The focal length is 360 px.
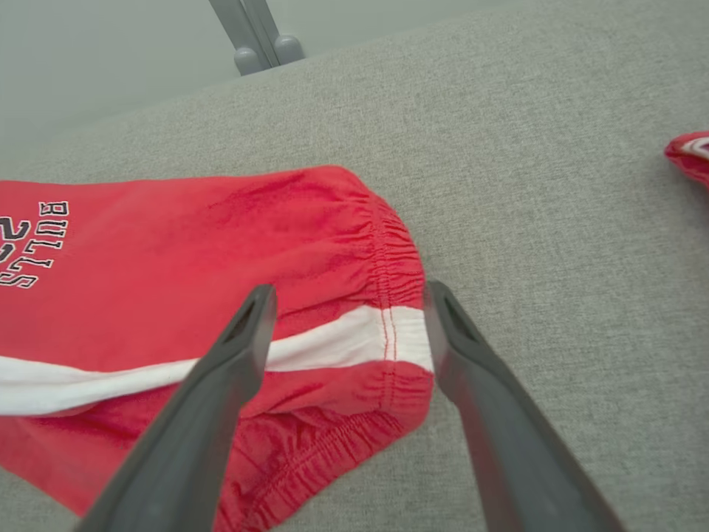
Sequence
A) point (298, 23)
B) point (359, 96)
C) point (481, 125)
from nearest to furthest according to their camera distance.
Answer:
point (481, 125)
point (359, 96)
point (298, 23)

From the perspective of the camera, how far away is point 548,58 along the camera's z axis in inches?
9.23

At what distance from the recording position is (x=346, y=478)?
0.493 feet

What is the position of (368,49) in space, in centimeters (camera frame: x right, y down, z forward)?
(1.0, -16.9, 28.2)

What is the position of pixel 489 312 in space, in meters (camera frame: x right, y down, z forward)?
(0.060, 0.021, 0.167)

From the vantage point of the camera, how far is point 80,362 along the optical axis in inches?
5.89

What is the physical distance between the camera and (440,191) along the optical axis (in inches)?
7.88

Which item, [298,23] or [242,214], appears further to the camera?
[298,23]

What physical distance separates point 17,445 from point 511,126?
30.4cm

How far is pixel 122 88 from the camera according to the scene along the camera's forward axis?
0.591 m

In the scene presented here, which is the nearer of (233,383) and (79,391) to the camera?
(233,383)

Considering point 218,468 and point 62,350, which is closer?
point 218,468

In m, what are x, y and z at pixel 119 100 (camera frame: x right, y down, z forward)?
(-0.416, -0.294, 0.611)

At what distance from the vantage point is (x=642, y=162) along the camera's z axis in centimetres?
18.6

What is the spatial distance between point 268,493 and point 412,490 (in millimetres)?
57

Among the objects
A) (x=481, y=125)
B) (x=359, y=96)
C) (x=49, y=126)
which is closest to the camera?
(x=481, y=125)

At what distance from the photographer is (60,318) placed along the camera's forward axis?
6.67 inches

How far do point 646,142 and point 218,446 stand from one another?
9.30 inches

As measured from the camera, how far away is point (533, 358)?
156mm

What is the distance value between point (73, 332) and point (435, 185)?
0.197 meters

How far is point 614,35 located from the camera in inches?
9.25

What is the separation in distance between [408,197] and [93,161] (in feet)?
0.867

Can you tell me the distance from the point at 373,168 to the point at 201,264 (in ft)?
0.367
